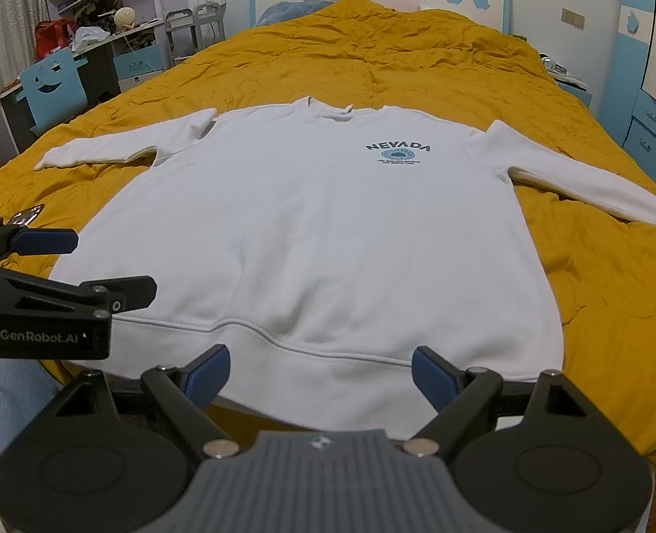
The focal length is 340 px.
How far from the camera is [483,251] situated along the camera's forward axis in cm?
27.8

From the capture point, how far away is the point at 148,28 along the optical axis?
1566 mm

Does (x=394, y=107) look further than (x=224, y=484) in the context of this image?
Yes

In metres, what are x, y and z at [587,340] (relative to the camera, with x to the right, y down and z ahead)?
(0.203, 0.057, 0.204)

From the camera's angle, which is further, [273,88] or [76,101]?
[76,101]

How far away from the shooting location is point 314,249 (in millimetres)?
289

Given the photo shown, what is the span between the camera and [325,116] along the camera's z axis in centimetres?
59.2

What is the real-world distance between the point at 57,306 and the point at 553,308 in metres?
0.311

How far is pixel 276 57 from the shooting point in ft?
3.649

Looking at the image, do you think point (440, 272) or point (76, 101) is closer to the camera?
point (440, 272)

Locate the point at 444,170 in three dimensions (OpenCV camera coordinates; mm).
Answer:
(154, -127, 419)

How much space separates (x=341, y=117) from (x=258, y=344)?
498 mm

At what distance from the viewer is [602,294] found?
244mm

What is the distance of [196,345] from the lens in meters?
0.218

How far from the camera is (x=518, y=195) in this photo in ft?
1.253

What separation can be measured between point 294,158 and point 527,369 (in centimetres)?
36.9

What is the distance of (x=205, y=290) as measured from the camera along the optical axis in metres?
0.245

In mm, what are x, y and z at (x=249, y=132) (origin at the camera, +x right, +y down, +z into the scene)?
(-136, -232, 547)

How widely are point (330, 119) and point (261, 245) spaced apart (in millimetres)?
387

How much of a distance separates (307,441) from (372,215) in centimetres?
28.5

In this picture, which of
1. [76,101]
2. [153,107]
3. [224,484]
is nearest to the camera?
[224,484]

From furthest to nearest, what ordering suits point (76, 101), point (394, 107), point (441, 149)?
point (76, 101)
point (394, 107)
point (441, 149)

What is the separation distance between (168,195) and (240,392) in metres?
0.280
